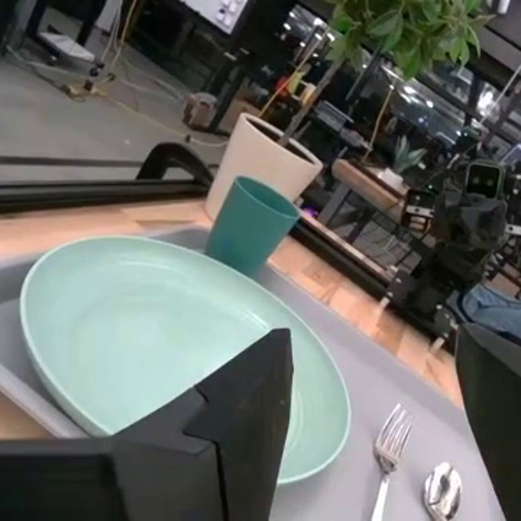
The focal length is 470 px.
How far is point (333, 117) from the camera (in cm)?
373.1
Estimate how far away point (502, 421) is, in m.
0.083
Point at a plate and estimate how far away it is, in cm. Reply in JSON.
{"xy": [143, 313], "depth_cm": 38.0}
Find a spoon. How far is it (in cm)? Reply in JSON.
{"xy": [443, 482], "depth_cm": 41.7}
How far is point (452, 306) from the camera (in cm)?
79.0
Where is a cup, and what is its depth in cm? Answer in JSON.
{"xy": [256, 219], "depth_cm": 46.7}
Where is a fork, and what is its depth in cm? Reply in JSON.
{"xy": [398, 426], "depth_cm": 46.8}
